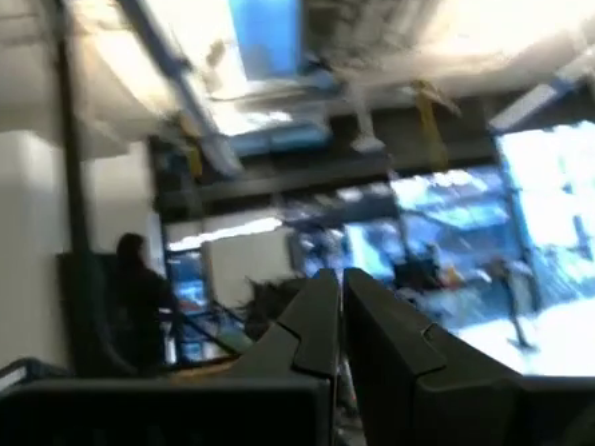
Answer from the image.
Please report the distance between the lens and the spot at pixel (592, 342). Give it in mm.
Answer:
3349 mm
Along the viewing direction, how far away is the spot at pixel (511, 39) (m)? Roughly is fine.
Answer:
3.11 m
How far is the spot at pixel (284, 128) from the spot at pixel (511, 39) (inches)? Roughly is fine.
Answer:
71 in
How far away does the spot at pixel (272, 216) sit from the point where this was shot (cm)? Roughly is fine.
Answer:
323 cm
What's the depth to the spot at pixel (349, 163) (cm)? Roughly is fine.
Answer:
348 cm
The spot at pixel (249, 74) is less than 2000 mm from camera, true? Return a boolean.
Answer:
False
